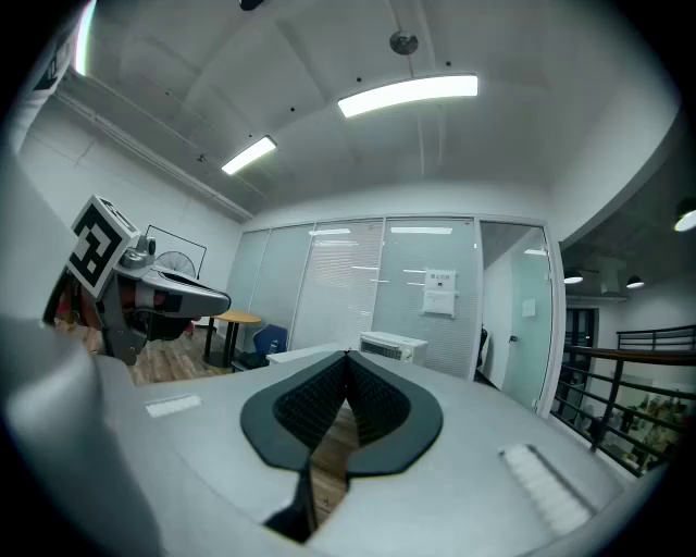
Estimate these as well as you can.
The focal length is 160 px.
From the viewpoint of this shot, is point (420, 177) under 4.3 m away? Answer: yes
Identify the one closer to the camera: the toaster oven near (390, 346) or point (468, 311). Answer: Looks like the toaster oven near (390, 346).
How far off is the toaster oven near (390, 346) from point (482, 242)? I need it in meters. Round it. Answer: I get 1.6 m.
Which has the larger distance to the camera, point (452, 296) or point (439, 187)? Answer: That would be point (439, 187).
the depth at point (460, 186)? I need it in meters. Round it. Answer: Maybe 1.7 m.
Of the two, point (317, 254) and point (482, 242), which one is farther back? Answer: Point (317, 254) is deeper.
